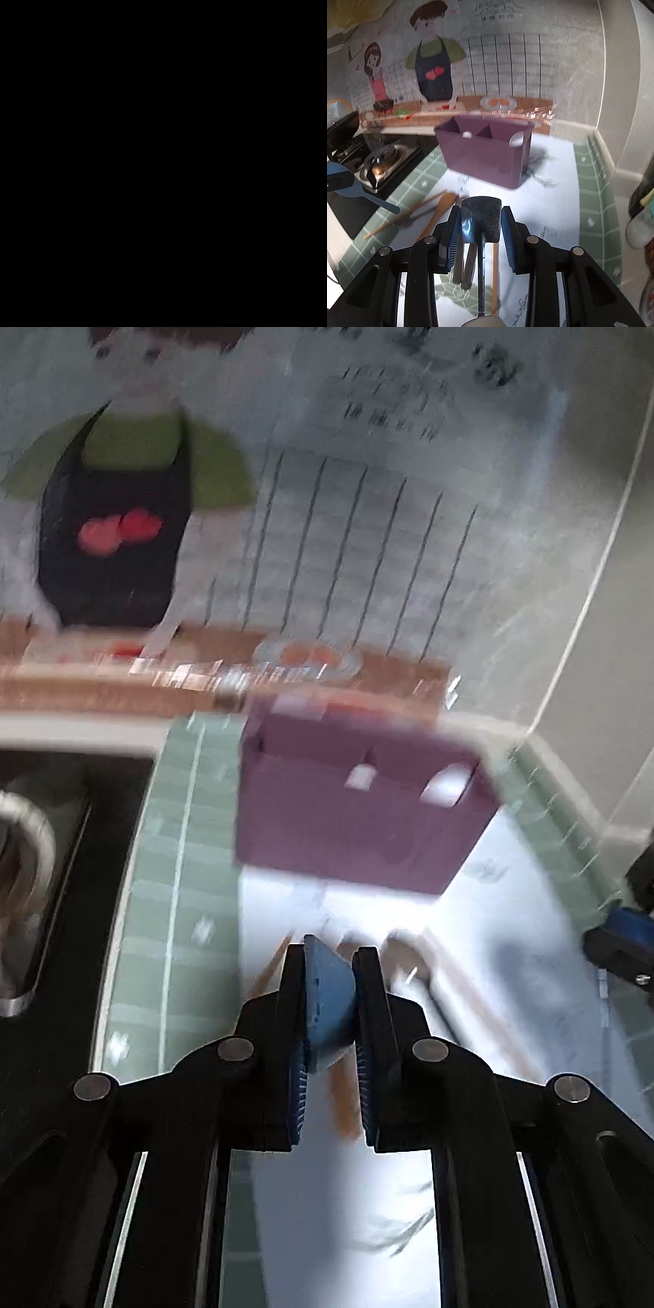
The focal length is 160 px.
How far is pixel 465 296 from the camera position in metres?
0.146

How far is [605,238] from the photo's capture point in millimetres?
184

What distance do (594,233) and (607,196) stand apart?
0.078 m

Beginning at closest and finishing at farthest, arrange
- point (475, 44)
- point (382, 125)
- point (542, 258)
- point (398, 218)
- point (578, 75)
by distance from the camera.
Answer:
point (542, 258)
point (398, 218)
point (578, 75)
point (475, 44)
point (382, 125)

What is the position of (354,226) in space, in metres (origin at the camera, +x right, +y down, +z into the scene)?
(-0.297, 0.136, 0.220)

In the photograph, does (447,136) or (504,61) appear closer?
(447,136)

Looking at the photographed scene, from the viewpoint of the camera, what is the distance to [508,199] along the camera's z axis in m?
0.280

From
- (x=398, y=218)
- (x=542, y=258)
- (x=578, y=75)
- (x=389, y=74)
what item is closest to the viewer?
(x=542, y=258)

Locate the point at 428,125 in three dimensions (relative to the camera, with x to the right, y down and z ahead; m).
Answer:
(-0.256, -0.159, 0.595)

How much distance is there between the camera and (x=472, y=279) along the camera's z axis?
16.7 centimetres

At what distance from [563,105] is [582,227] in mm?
330

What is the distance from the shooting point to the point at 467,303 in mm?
137

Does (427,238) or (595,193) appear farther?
(595,193)

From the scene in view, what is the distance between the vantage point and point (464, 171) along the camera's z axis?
1.091ft

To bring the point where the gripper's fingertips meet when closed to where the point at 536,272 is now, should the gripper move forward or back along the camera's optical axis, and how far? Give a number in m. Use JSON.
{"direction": "back", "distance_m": 0.074}

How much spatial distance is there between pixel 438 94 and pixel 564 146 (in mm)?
462

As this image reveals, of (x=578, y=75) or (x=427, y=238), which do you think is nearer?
(x=427, y=238)

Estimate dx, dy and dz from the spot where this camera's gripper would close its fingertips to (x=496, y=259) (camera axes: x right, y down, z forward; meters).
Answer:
(0.016, 0.093, 0.062)

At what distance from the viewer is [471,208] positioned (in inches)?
4.73

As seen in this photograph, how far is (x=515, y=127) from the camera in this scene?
0.962 feet

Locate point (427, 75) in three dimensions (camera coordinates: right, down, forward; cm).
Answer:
(-22.6, -32.8, 46.7)

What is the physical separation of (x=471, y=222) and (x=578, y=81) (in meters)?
0.432

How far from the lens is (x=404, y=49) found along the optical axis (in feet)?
1.348

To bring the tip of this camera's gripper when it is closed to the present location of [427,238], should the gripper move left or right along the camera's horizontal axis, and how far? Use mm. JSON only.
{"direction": "left", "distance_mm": 29}

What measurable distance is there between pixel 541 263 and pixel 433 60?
1.919 ft

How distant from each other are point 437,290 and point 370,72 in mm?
932

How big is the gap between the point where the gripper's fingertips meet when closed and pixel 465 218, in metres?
0.017
